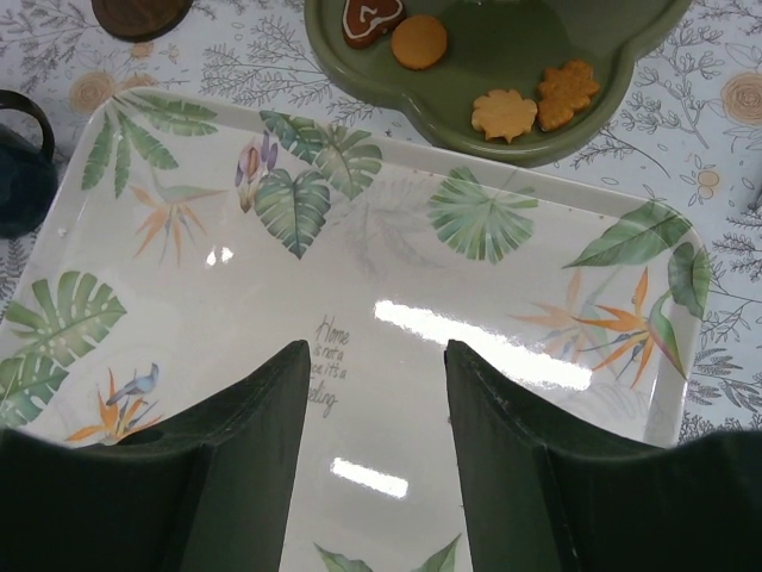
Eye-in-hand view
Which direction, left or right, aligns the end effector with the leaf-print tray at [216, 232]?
Left.

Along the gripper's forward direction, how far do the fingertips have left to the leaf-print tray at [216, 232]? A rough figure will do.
About 17 cm.

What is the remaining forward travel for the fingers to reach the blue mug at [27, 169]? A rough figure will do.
About 20 cm.

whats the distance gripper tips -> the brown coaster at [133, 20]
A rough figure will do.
About 39 cm.

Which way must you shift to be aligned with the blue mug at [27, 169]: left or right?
Left.

